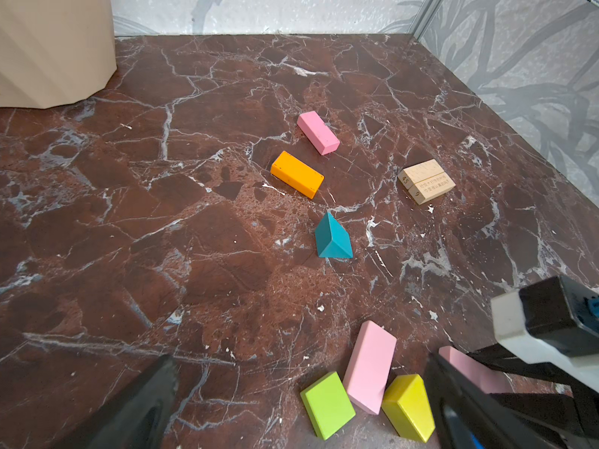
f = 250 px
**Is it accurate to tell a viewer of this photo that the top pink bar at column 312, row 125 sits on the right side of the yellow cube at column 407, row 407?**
no

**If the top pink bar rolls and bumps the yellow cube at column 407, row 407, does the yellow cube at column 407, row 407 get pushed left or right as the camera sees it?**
right

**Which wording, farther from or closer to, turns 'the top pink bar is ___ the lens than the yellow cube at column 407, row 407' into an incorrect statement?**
closer to

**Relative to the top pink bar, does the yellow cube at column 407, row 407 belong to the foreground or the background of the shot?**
the foreground

